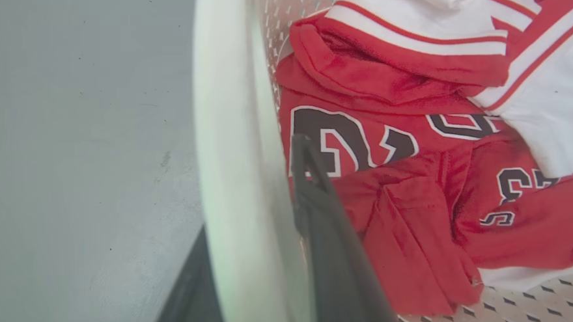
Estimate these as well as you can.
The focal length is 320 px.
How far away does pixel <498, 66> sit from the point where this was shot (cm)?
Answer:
19 cm.
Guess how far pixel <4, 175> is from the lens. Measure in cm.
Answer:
24 cm.
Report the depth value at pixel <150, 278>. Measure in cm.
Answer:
24 cm.
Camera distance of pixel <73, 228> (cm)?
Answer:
24 cm.
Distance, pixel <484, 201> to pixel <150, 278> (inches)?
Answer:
9 in.
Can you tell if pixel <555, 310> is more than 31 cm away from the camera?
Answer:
No.
